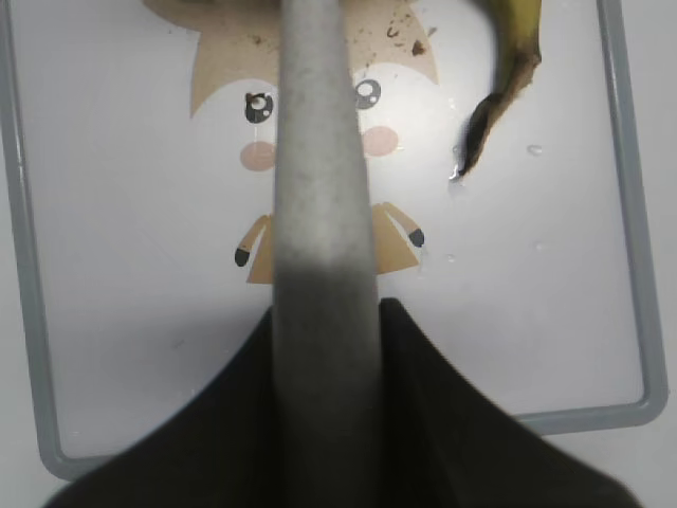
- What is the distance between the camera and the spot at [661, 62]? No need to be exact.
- It's roughly 18 cm from the lens.
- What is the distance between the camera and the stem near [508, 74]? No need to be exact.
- It's roughly 17 cm from the lens.
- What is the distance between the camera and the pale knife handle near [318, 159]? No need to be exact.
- It's roughly 9 cm from the lens.
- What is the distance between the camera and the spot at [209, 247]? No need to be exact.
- It's roughly 19 cm from the lens.
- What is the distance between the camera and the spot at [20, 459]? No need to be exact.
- It's roughly 20 cm from the lens.
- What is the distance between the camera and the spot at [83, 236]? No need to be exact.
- It's roughly 19 cm from the lens.
